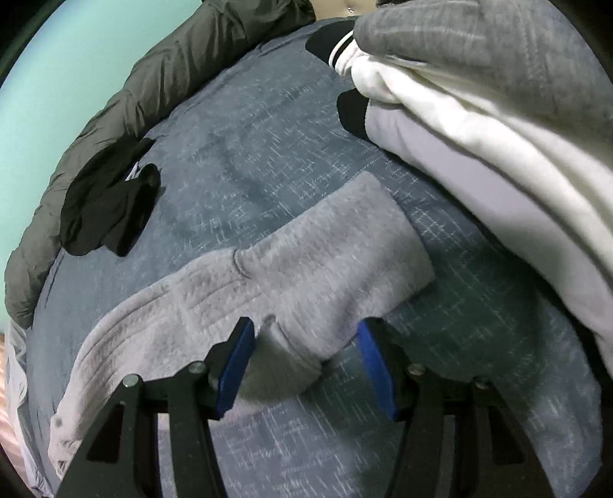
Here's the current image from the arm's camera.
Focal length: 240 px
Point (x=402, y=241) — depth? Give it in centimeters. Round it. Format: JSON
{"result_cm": 11}
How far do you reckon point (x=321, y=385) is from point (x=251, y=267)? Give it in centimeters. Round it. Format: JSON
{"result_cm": 7}
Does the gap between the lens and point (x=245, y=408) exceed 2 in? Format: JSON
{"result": true}
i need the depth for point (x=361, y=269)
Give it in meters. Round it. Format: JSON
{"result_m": 0.11}
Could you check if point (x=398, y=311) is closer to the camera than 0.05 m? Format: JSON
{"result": false}
